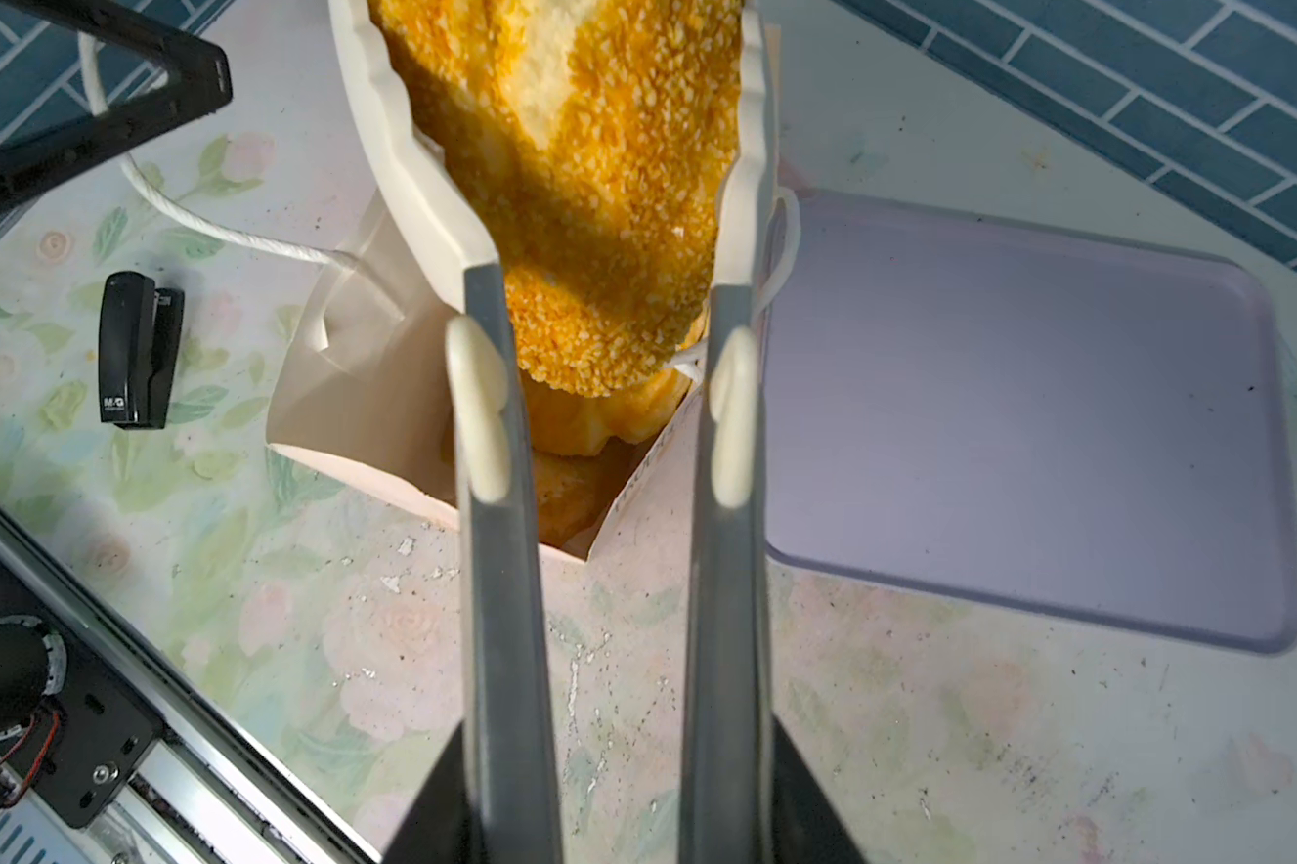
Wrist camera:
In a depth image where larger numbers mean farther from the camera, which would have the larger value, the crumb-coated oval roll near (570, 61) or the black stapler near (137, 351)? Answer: The black stapler.
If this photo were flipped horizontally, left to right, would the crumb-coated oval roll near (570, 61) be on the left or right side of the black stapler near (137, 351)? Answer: Left.
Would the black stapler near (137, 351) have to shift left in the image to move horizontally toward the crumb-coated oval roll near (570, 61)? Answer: No.
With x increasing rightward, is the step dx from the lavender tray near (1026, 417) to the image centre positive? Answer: No.
